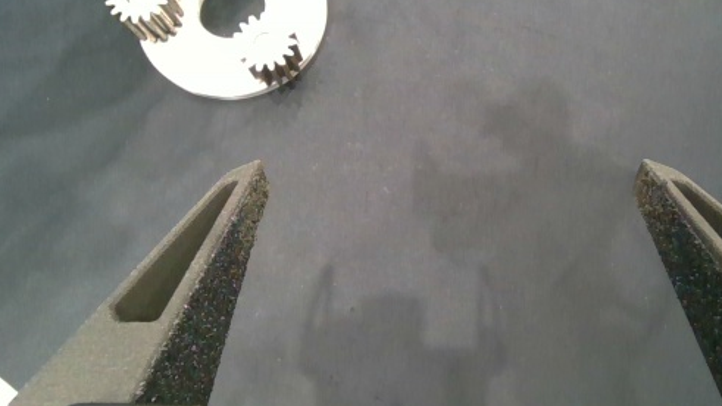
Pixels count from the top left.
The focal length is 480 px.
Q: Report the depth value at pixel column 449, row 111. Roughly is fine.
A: approximately 34cm
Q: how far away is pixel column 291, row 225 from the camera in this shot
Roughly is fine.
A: approximately 33cm
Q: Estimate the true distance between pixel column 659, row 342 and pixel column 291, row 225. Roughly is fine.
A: approximately 26cm
